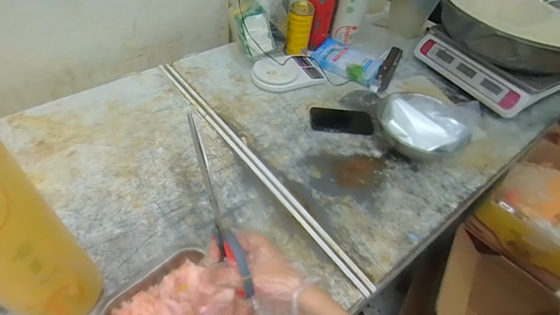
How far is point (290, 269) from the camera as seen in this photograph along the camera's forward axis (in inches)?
13.93

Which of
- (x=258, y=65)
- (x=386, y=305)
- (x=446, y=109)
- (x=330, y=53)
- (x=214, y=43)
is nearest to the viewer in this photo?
(x=446, y=109)

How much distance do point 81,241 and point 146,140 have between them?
25.4cm

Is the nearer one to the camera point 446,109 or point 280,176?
point 280,176

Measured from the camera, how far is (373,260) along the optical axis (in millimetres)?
608

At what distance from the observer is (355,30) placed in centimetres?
102.6

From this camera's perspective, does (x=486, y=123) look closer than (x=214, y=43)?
Yes

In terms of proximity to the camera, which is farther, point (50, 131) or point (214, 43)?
point (214, 43)

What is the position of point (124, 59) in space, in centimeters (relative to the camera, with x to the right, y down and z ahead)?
(-47.2, -29.6, 94.5)

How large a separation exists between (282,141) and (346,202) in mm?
202

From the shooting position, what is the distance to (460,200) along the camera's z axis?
0.73m

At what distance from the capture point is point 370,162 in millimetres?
766

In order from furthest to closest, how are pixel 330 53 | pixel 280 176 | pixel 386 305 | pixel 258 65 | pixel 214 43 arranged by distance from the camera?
pixel 386 305 → pixel 214 43 → pixel 330 53 → pixel 258 65 → pixel 280 176

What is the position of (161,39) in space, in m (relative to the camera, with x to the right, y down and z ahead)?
(-0.371, -0.369, 0.980)

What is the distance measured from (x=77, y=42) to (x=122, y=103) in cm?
23.2

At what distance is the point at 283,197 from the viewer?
2.174 ft

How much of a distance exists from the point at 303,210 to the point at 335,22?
0.65m

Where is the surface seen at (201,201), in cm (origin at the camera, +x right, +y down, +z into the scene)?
(-15.4, 8.4, 62.9)

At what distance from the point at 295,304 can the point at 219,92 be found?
0.64 metres

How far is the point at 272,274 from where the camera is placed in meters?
0.34

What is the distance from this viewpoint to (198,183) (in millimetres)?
656

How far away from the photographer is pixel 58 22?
0.76 metres

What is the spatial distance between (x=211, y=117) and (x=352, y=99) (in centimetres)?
38.8
